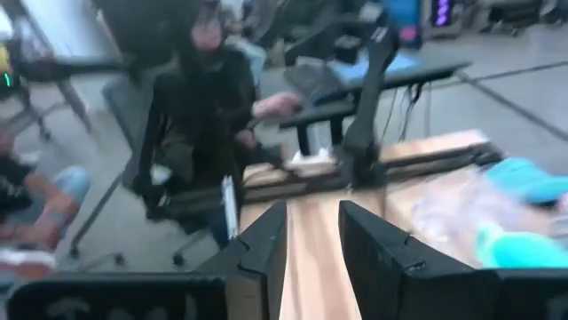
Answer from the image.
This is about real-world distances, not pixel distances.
The distance separating point (461, 112) and point (466, 234) is roughly 261 cm.
Seen from the camera, point (533, 252) lies at a depth of 33 cm.
The distance from the camera to point (461, 112) comes out to 263 cm.
The distance from the camera to point (506, 163) comes out to 74 cm.
The distance between the lens and point (107, 145) is 340 cm.
Taking depth into account, point (107, 145) and point (506, 163) are 378 cm apart.
Point (270, 305) has a depth from the camera of 7 cm.
